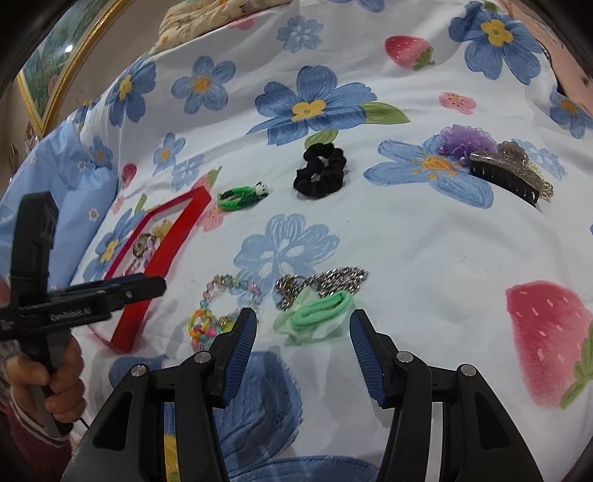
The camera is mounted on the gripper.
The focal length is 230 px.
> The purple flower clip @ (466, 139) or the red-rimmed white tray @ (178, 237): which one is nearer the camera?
The purple flower clip
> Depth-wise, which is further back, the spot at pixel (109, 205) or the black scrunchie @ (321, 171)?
The spot at pixel (109, 205)
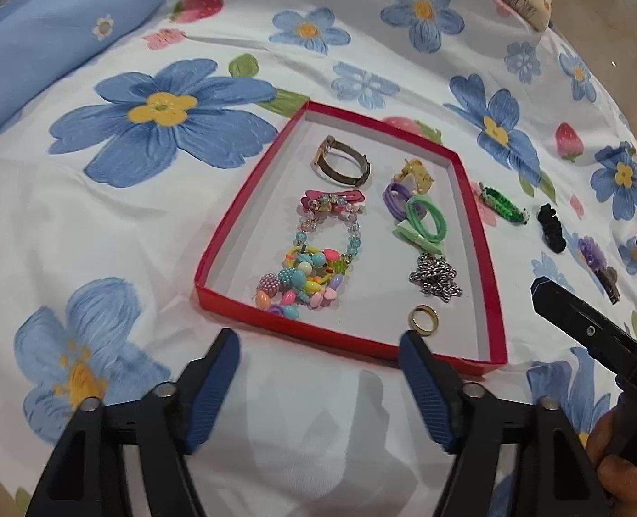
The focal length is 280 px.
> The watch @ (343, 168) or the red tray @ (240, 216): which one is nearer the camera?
The red tray
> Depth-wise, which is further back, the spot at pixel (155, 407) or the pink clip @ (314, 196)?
The pink clip @ (314, 196)
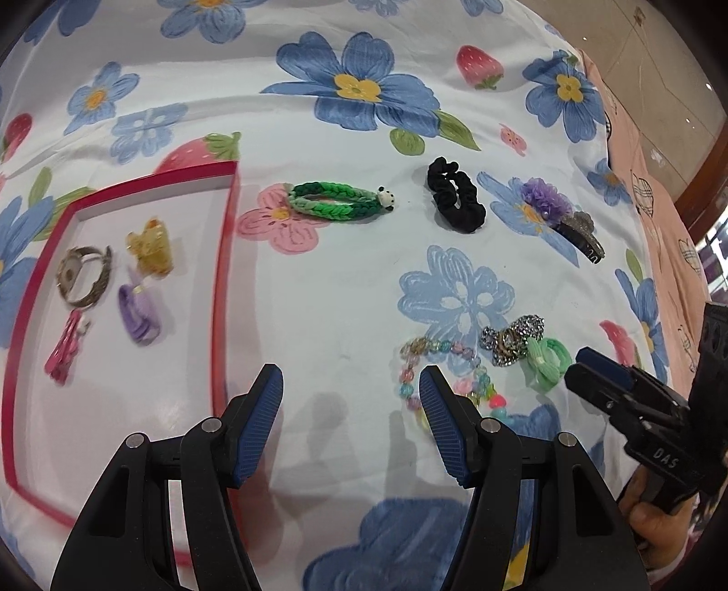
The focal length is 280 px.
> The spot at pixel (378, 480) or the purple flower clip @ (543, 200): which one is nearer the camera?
The spot at pixel (378, 480)
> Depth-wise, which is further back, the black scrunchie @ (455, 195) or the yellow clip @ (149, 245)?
The black scrunchie
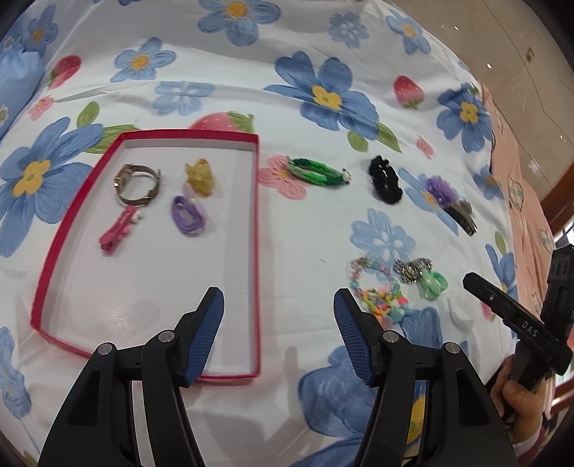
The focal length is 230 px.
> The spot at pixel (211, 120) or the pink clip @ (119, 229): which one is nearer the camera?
The pink clip @ (119, 229)
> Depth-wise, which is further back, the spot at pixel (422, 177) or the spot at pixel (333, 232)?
The spot at pixel (422, 177)
